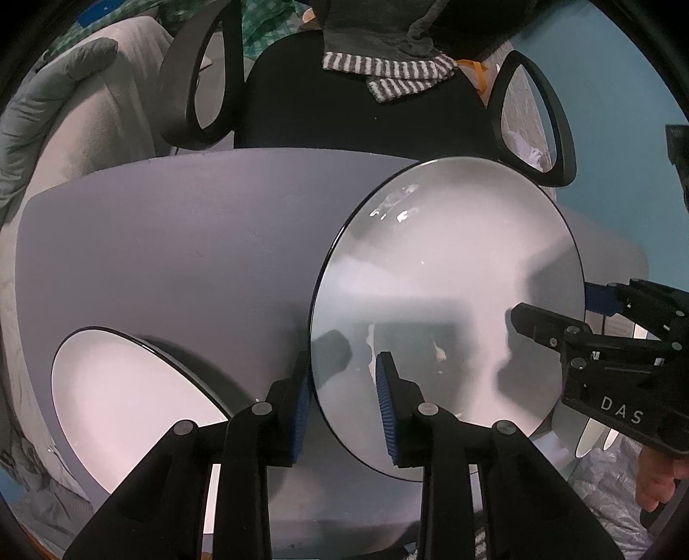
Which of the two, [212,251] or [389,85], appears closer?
[212,251]

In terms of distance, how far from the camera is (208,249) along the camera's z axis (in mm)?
134

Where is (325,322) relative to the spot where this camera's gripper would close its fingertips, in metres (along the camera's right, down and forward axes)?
(-0.008, -0.020, -0.013)

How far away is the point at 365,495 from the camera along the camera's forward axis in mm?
170

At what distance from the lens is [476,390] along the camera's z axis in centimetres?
14.1

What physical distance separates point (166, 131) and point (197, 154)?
0.436 ft

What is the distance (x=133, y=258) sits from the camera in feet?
0.41

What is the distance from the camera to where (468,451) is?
0.202 feet

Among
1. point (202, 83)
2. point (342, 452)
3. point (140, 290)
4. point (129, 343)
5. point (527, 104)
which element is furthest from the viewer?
point (527, 104)

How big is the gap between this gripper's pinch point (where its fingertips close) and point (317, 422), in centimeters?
5.8

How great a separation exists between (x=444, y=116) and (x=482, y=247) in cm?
38.2

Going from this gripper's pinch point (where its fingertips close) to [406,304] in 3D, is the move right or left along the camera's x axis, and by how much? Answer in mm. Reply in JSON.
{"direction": "right", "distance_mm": 33}

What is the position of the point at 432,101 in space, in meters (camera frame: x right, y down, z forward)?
(0.160, -0.340, 0.367)

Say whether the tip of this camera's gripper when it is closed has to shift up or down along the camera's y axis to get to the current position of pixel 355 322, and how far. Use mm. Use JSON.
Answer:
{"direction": "up", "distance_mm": 20}

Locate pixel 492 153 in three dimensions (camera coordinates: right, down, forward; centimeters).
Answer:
(28.2, -25.8, 39.5)

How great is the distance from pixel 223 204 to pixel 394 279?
0.338 ft

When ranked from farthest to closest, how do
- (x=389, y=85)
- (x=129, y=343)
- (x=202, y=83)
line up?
(x=389, y=85) > (x=202, y=83) > (x=129, y=343)

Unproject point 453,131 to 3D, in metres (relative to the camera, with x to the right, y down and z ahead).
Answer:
(0.196, -0.282, 0.381)

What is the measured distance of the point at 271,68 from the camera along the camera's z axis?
31.5 centimetres

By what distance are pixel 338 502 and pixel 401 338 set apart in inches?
6.11

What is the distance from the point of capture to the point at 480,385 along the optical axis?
142mm

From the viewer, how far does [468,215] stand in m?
0.13

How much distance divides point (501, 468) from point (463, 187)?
12.5 cm

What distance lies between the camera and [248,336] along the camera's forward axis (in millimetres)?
143

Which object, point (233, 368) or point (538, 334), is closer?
point (538, 334)

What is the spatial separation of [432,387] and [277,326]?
0.316 ft

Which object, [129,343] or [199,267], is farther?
[199,267]
